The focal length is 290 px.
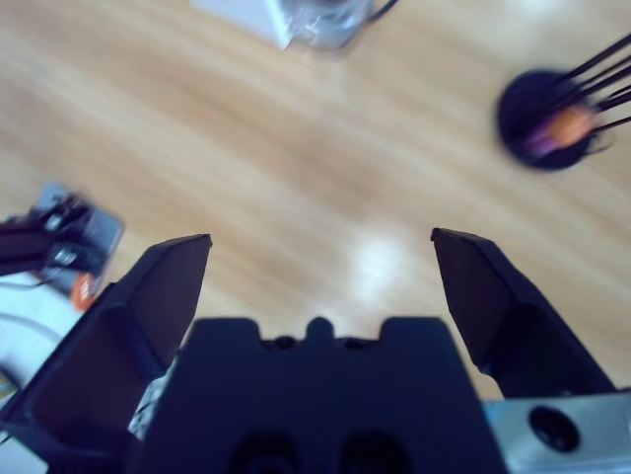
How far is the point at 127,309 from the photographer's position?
69 mm

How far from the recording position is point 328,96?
32.4cm

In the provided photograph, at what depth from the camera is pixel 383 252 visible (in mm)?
336

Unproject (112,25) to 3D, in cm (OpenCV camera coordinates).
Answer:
(-24.7, -26.5, 33.3)

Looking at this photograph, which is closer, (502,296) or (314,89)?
(502,296)

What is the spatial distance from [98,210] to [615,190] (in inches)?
23.27

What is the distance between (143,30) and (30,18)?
0.546 ft

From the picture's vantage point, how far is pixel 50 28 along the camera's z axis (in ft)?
1.11

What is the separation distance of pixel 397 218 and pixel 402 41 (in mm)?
190

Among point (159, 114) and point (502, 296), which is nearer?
point (502, 296)

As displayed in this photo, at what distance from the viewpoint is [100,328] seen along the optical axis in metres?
0.07

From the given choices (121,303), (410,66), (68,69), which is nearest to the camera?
(121,303)

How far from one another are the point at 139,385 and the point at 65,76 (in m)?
0.45

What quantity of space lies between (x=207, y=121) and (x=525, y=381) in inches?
14.51

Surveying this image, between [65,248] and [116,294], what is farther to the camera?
[65,248]

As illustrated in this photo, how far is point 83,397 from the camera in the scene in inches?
2.37

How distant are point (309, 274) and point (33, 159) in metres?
0.38

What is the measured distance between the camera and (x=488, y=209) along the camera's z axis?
323 millimetres

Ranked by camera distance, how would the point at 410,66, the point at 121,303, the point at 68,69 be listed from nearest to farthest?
the point at 121,303, the point at 410,66, the point at 68,69

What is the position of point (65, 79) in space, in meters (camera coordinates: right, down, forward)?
(-0.312, -0.207, 0.343)

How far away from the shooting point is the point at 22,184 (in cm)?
36.1

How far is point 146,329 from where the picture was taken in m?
0.08

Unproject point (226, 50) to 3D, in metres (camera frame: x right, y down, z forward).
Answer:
(-0.109, -0.224, 0.328)
